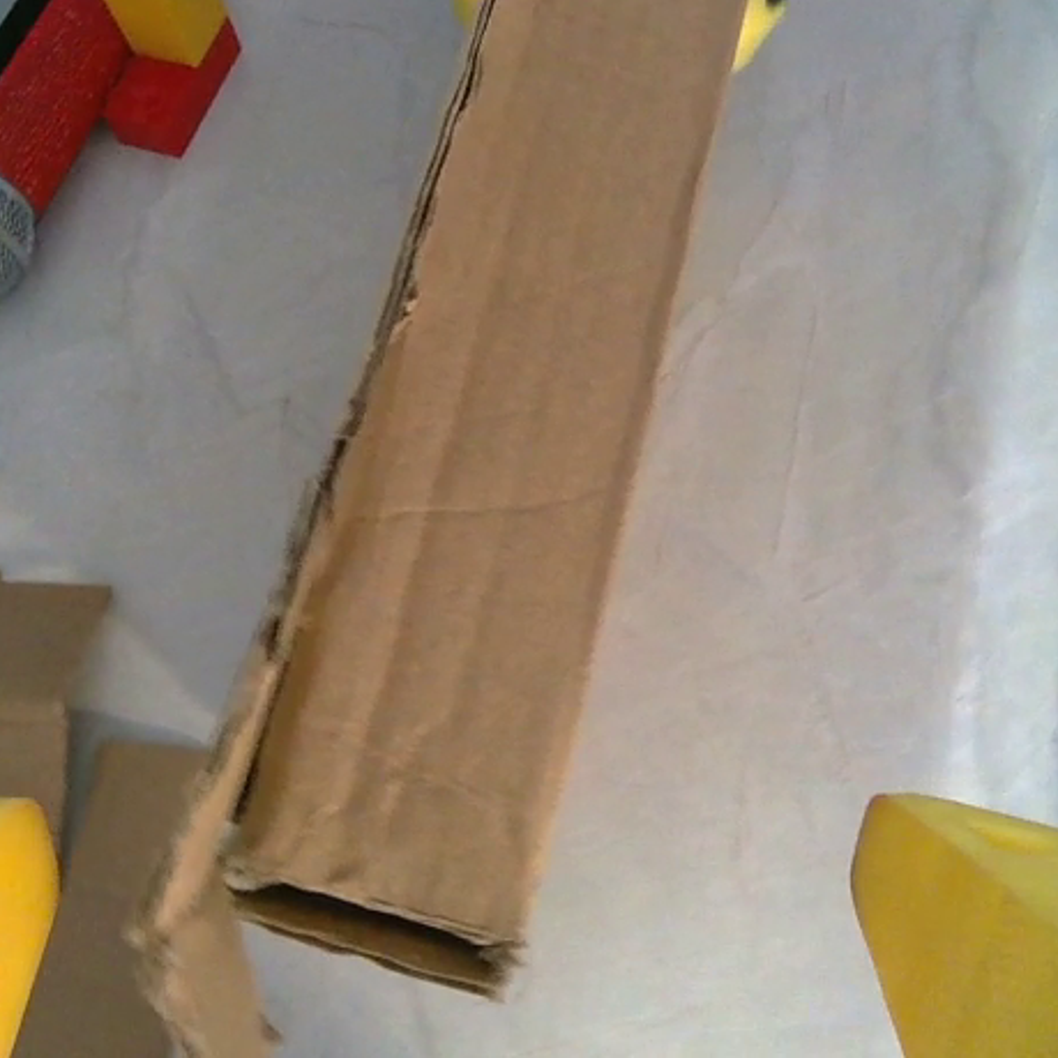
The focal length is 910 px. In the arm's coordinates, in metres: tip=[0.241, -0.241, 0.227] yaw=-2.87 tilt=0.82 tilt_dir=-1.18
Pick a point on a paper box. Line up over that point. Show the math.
Paper box: pixel (503, 482)
Going straight down, the gripper lands at: (495, 849)
Error right in the picture ~ 0.003 m
Error up in the picture ~ 0.059 m
Picture right, in the arm's axes = (cos(yaw), sin(yaw)) = (cos(-2.87), sin(-2.87)) = (-0.963, -0.268)
Picture up, in the arm's axes = (-sin(yaw), cos(yaw)) = (0.268, -0.963)
Move = error right * picture right + error up * picture up = 0.003 * (-0.963, -0.268) + 0.059 * (0.268, -0.963) = (0.013, -0.058) m
New position = tip + move = (0.241, -0.241) + (0.013, -0.058) = (0.254, -0.299) m
Length of the move = sqrt(0.013**2 + (-0.058)**2) = 0.059 m
Already lined up (within 0.02 m)? 0.059 >= 0.02, so no
